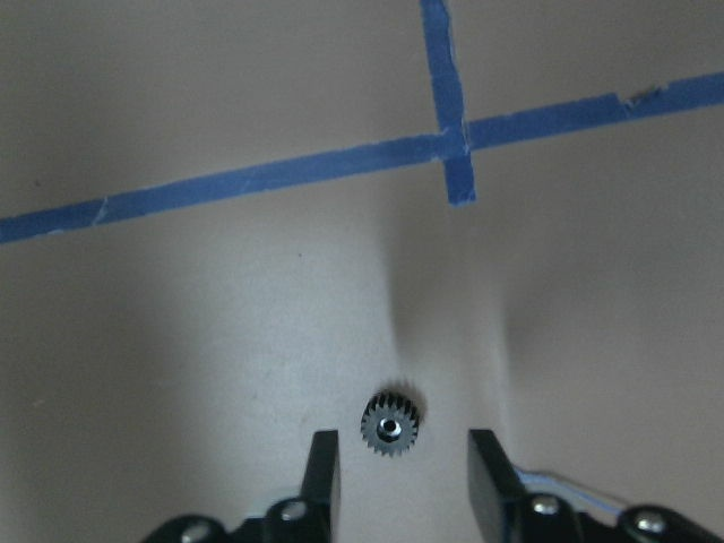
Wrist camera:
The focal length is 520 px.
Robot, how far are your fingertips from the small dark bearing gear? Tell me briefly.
I estimate 37mm.
